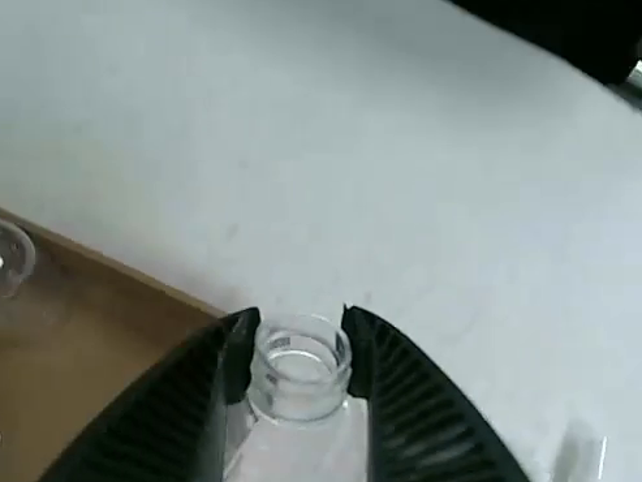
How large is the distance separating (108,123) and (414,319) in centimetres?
22.8

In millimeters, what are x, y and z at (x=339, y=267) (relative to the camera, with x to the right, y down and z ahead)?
(11, 17, 366)

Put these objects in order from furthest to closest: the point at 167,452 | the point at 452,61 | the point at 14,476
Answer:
the point at 452,61 → the point at 14,476 → the point at 167,452

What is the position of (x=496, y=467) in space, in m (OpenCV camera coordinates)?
(0.027, 0.035, 0.091)

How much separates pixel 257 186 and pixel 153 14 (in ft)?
0.476

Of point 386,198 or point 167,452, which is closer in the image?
point 167,452

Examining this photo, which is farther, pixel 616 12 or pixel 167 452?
pixel 616 12

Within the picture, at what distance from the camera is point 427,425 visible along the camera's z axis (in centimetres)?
10.1

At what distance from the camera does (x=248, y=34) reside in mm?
420

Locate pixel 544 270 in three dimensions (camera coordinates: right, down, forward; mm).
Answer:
(149, 20, 392)

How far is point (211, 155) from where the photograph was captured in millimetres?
380

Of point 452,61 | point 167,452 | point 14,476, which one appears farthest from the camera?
point 452,61

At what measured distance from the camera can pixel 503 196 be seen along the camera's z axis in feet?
1.339

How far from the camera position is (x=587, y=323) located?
0.382 metres

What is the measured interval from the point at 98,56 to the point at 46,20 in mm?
43

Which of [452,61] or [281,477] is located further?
[452,61]

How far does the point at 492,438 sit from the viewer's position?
0.317 ft

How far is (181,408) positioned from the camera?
10.4cm

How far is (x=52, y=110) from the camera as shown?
371 millimetres

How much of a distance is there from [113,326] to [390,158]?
20.7cm

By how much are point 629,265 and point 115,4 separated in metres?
0.395

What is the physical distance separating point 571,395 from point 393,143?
0.199m

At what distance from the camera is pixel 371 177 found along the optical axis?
394 millimetres
